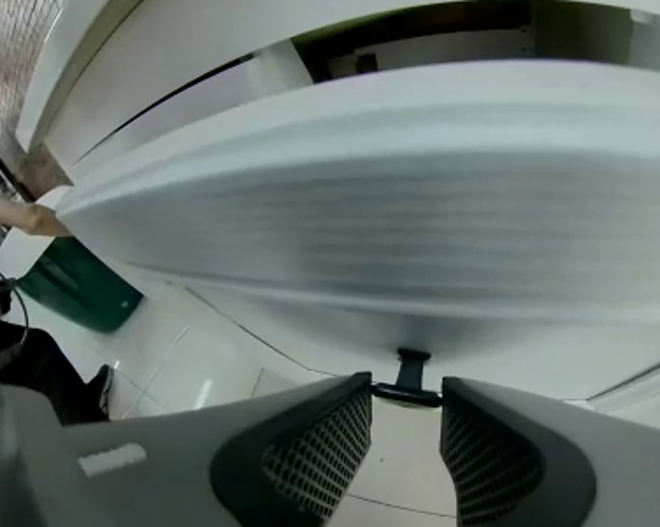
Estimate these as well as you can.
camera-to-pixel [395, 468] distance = 50.0 cm.
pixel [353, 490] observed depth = 51.0 cm.
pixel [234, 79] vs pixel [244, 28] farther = Pixel [234, 79].
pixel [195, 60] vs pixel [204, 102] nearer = Pixel [195, 60].
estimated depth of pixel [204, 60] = 21.2 cm.
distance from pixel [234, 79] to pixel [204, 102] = 5.2 cm.
